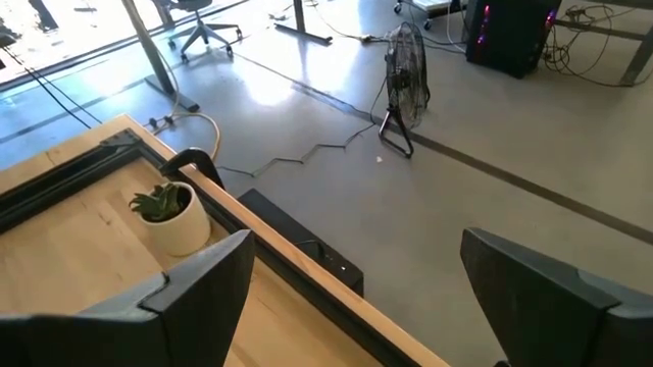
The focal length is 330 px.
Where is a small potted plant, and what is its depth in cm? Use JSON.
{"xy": [173, 215], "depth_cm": 43.4}
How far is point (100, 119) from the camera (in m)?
2.34
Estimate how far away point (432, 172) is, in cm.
175.5
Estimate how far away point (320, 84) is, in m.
2.49
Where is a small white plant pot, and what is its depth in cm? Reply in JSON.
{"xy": [180, 234], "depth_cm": 43.3}
